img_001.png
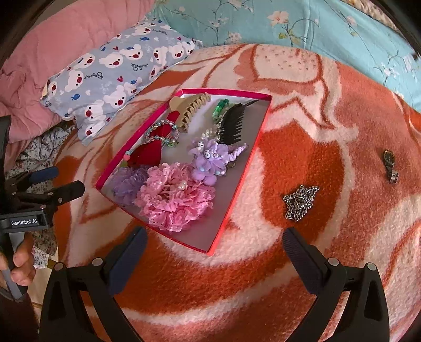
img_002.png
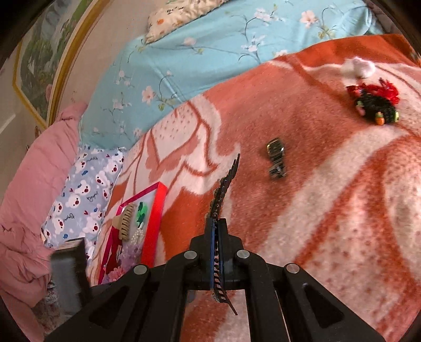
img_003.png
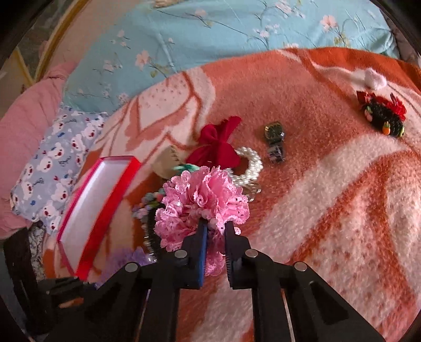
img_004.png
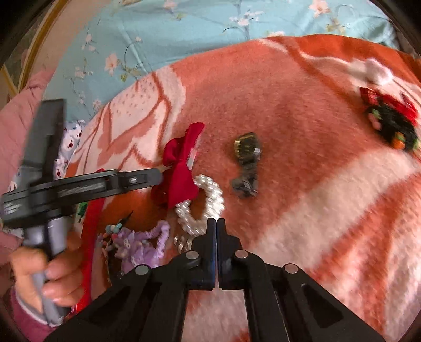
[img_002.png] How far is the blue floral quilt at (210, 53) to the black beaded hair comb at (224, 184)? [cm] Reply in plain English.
Measured point to point, the blue floral quilt at (210, 53) and the black beaded hair comb at (224, 184) are 42.0 cm apart.

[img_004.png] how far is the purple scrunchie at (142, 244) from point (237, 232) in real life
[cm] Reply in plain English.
In the real scene, point (237, 232) and the purple scrunchie at (142, 244) are separated by 9.9 cm, point to point.

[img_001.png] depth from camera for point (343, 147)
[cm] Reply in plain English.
From where the picture was taken, point (343, 147) is about 21.1 cm away.

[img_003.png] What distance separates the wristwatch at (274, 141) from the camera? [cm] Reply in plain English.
The distance between the lens and the wristwatch at (274, 141) is 20.8 cm.

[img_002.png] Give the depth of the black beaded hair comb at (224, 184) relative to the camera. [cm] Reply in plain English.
Relative to the camera, the black beaded hair comb at (224, 184) sits at a depth of 14.7 cm.

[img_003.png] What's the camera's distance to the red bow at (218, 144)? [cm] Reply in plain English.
The distance between the lens and the red bow at (218, 144) is 22.8 cm.

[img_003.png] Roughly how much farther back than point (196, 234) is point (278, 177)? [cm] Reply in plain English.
The depth of point (278, 177) exceeds that of point (196, 234) by 7.4 cm.

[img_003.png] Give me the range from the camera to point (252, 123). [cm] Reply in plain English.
The estimated depth of point (252, 123) from the camera is 25.0 cm.

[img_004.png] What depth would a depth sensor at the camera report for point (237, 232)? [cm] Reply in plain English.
Point (237, 232) appears at a camera distance of 12.6 cm.

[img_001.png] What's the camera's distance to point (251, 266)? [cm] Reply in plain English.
The image puts point (251, 266) at a depth of 15.1 cm.

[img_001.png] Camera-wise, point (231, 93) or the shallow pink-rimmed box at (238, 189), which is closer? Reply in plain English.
The nearer to the camera, of point (231, 93) and the shallow pink-rimmed box at (238, 189), is the shallow pink-rimmed box at (238, 189).

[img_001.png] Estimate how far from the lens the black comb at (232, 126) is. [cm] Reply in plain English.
Along the camera's viewing axis, the black comb at (232, 126) is 23.4 cm out.

